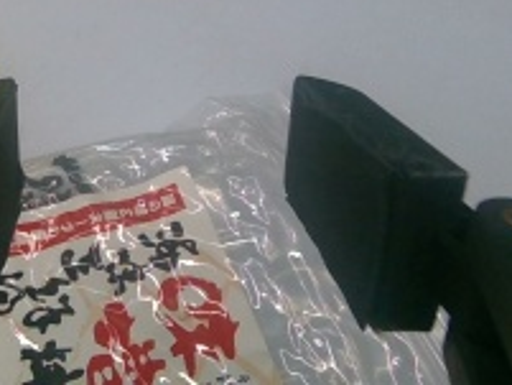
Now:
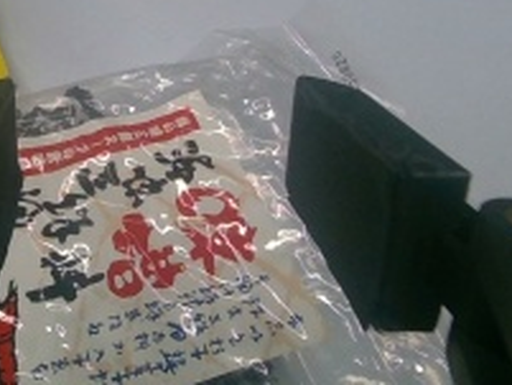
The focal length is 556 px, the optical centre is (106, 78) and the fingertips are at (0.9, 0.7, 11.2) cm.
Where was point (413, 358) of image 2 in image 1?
out of view
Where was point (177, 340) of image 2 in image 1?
out of view
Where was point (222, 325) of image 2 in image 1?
out of view
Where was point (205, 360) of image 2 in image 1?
out of view
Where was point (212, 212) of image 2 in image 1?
[194, 304]
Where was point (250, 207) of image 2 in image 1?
[233, 299]
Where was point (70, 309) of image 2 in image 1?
out of view
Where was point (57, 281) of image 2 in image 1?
[35, 377]
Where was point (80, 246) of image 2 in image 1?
[60, 337]
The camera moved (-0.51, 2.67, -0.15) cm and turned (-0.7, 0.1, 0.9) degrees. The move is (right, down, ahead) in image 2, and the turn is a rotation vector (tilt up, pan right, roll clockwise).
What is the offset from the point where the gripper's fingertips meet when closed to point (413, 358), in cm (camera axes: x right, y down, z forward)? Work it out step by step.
In image 1: out of view, so can't triangulate
Estimated depth ≈ 16.9 cm
Right of the camera = (x − centre x) × depth / focal length = (413 − 106) × 16.9 / 556 = 9.3 cm
Down from the camera = (y − centre y) × depth / focal length = (358 − 78) × 16.9 / 556 = 8.5 cm
From the fingertips = (right, down, depth) − fingertips = (9.3, 8.5, 16.9) − (0.9, 0.7, 11.2) = (8.4, 7.8, 5.7) cm
Would closing now pinch that exact spot? no
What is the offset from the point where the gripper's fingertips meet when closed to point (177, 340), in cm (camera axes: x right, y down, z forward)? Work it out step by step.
In image 1: out of view, so can't triangulate
Estimated depth ≈ 15.7 cm
Right of the camera = (x − centre x) × depth / focal length = (177 − 106) × 15.7 / 556 = 2.0 cm
Down from the camera = (y − centre y) × depth / focal length = (340 − 78) × 15.7 / 556 = 7.4 cm
From the fingertips = (right, down, depth) − fingertips = (2.0, 7.4, 15.7) − (0.9, 0.7, 11.2) = (1.1, 6.7, 4.5) cm
Would closing now pinch that exact spot? no
